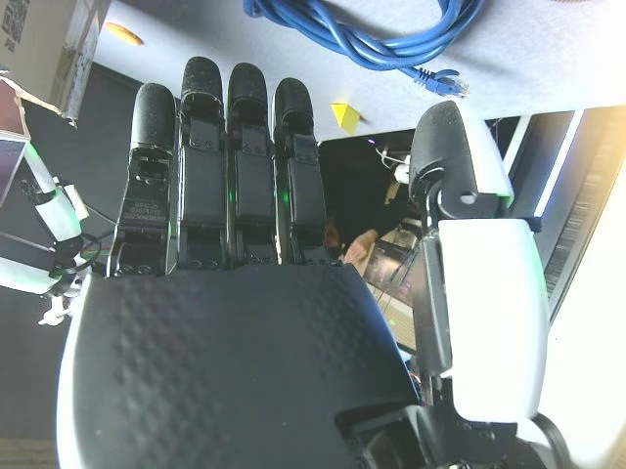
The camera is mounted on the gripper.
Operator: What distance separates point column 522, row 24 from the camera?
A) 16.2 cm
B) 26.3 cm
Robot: A) 16.2 cm
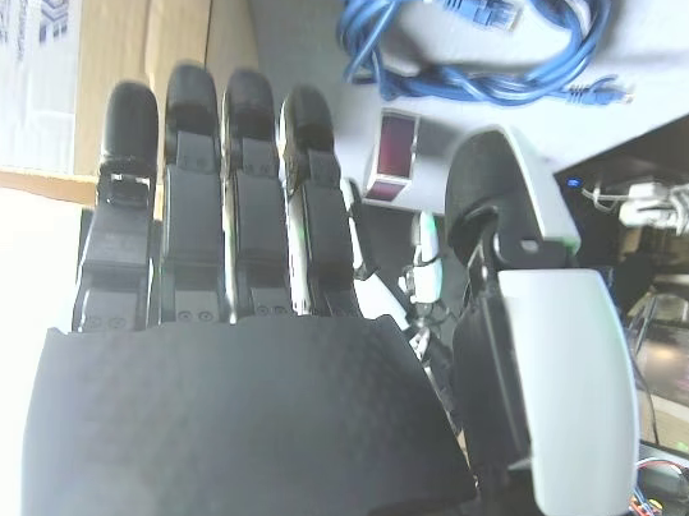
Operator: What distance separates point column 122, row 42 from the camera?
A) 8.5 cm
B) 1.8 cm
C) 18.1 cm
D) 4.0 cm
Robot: C) 18.1 cm
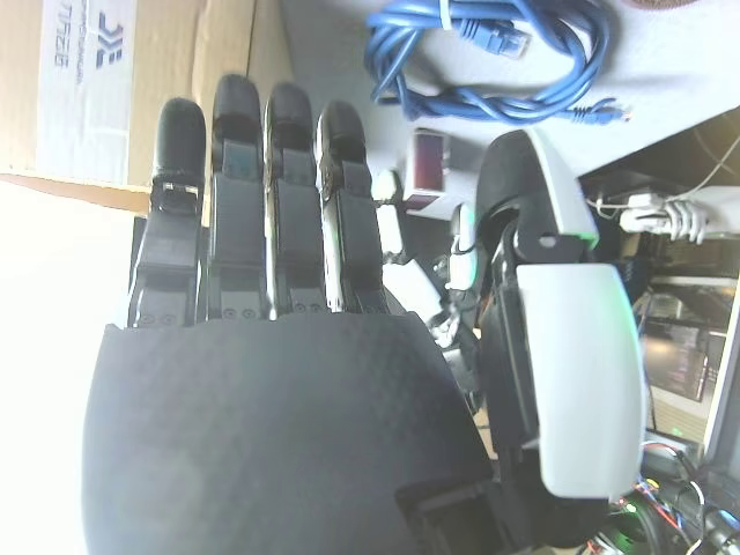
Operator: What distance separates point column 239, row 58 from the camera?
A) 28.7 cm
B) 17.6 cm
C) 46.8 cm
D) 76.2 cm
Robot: B) 17.6 cm
